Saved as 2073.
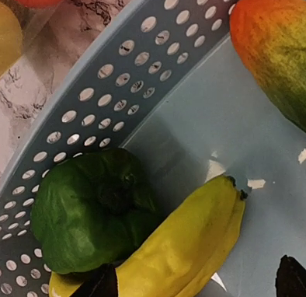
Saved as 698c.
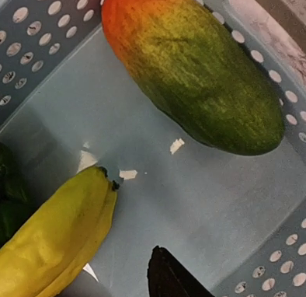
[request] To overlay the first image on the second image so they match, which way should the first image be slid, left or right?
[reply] Left
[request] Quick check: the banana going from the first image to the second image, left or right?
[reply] Left
